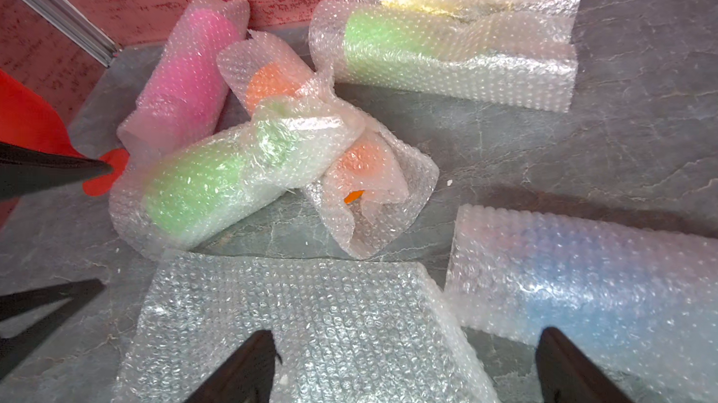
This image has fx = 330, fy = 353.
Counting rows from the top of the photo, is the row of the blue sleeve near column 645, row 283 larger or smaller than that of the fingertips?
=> smaller
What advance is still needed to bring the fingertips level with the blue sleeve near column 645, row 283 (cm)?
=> 9.2 centimetres
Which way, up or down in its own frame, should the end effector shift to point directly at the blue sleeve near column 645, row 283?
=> down
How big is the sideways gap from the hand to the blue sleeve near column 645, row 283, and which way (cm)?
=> 15.4 centimetres right
